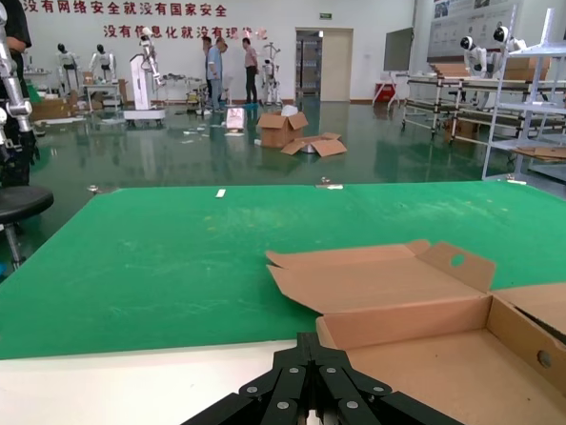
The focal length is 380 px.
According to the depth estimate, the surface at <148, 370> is 0.40 m from the camera.
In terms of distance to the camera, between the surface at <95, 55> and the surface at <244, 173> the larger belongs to the surface at <95, 55>.
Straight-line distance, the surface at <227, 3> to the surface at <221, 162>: 3.64 m.
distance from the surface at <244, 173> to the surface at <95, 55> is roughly 4.14 m
